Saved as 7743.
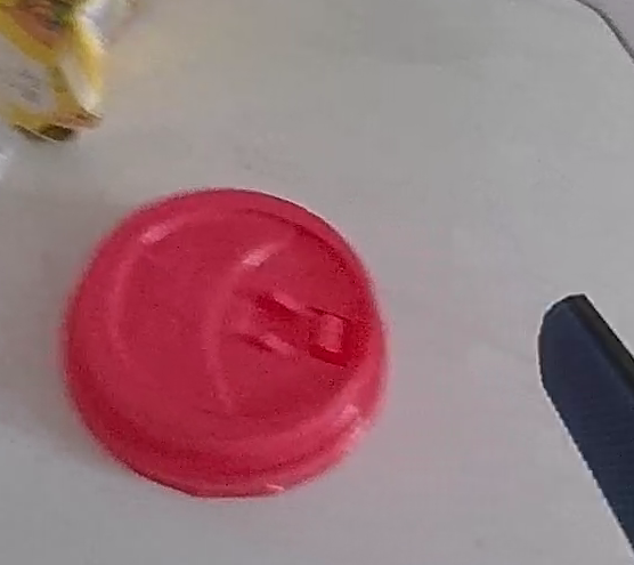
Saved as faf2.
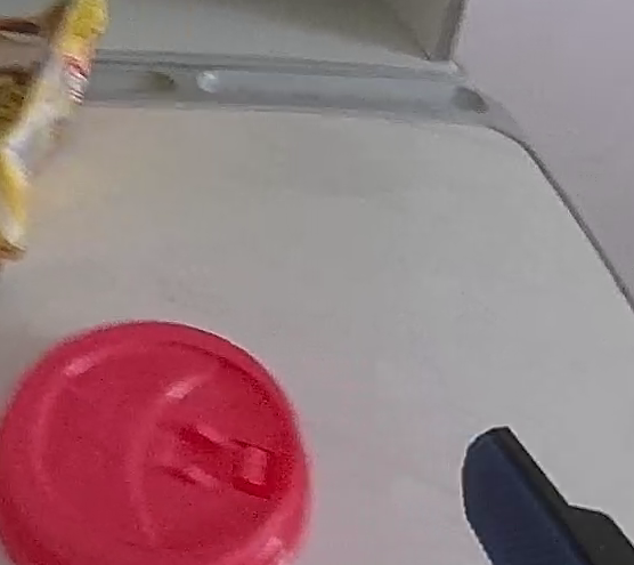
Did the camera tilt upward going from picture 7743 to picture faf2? Yes.
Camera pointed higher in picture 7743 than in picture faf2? No.
